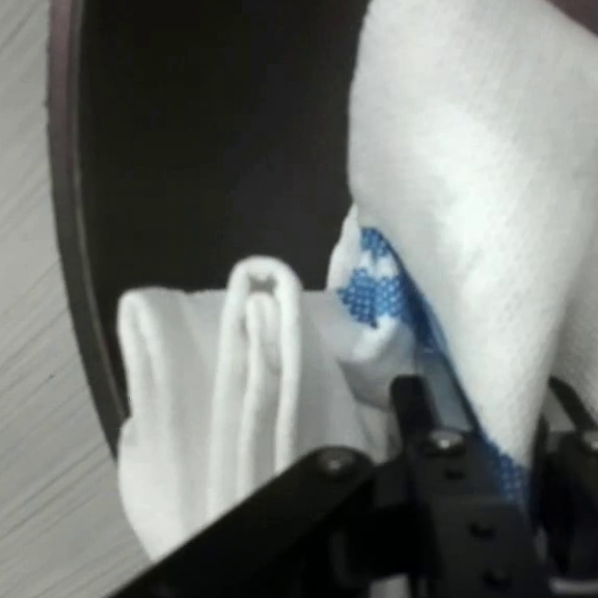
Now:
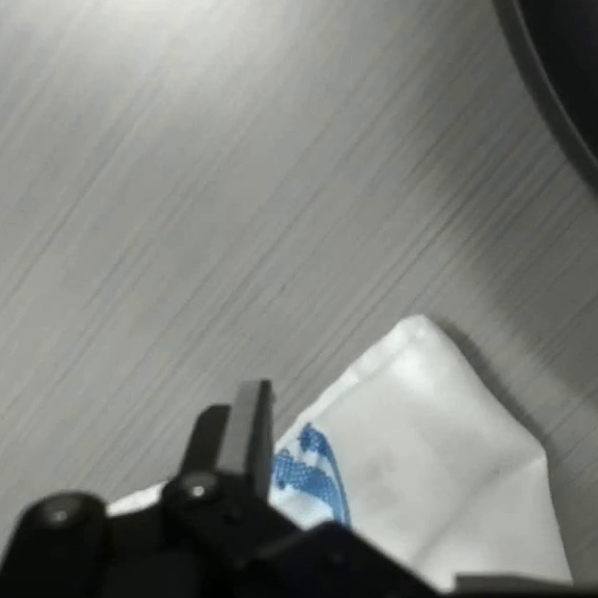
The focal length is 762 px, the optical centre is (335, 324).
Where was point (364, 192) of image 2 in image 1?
hidden
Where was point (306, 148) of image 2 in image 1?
hidden
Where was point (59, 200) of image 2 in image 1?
out of view
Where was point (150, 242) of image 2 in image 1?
out of view
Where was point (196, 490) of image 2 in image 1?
on the gripper
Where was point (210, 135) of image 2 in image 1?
out of view
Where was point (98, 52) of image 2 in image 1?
out of view
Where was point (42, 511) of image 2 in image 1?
on the gripper
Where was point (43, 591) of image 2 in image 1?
on the gripper
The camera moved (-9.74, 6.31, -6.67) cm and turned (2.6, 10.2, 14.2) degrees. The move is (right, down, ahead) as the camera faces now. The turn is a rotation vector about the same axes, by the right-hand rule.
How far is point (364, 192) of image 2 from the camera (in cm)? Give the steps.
Match in image 1: hidden, so can't triangulate
Depth ≈ 26.2 cm
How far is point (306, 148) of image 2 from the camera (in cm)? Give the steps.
Match in image 1: hidden, so can't triangulate
Depth ≈ 26.0 cm
